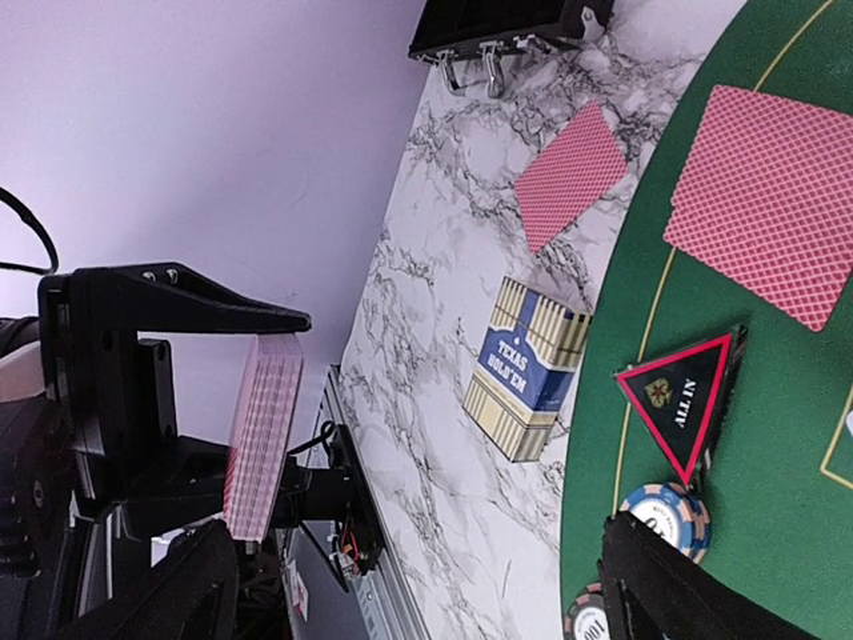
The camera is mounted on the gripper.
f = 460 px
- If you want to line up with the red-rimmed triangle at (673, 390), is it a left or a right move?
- Right
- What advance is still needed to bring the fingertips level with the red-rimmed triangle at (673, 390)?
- 7.2 centimeters
